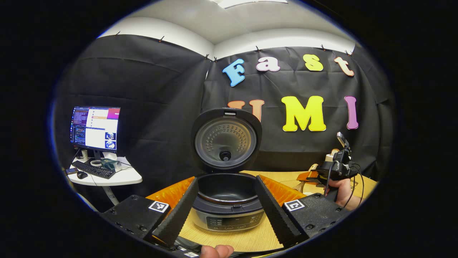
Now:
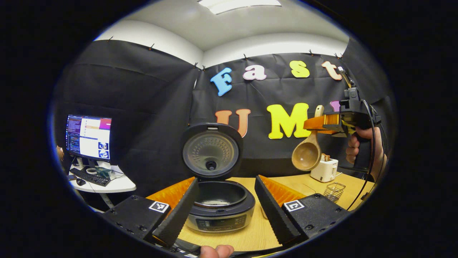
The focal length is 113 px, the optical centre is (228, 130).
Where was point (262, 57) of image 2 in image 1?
[274, 49]
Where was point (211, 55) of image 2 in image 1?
[222, 47]
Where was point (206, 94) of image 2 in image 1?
[218, 85]
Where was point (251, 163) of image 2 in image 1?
[264, 156]
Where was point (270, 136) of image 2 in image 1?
[284, 128]
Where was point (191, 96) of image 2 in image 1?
[203, 87]
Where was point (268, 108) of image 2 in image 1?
[283, 99]
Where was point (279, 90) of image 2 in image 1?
[293, 82]
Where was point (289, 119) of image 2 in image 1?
[304, 111]
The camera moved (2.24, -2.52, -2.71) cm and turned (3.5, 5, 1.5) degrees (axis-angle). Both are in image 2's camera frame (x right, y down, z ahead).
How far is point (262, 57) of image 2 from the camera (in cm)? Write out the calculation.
In image 1: (274, 49)
Lens distortion: too large to triangulate
Depth by eye ~ 84.8 cm
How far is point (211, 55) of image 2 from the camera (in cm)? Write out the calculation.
In image 1: (222, 47)
Lens distortion: too large to triangulate
Depth by eye ~ 149.6 cm
